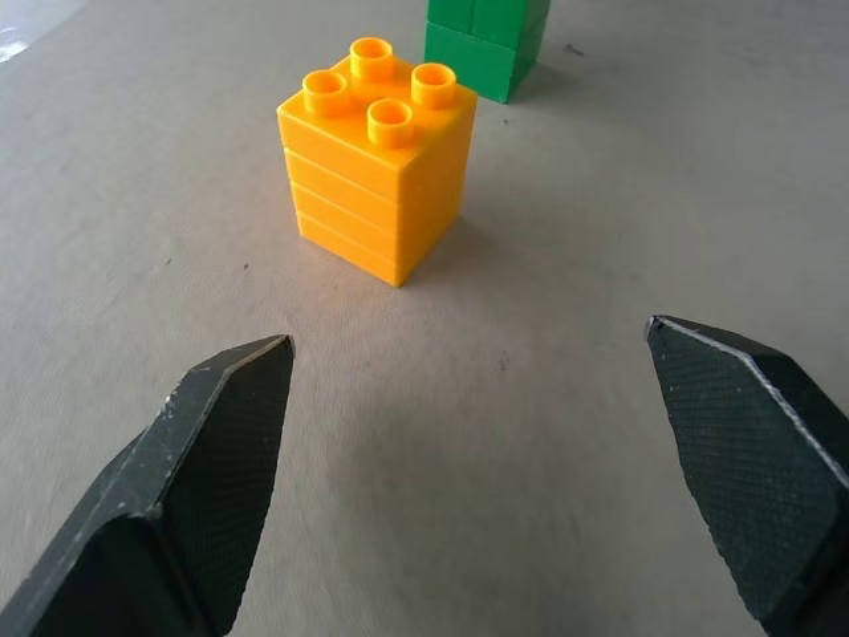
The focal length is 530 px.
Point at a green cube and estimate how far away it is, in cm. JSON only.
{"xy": [483, 47], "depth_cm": 16.7}
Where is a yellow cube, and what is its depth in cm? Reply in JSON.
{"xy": [378, 173], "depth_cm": 11.1}
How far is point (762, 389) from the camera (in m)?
0.07
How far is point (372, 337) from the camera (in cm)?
12.5
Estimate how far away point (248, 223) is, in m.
0.14
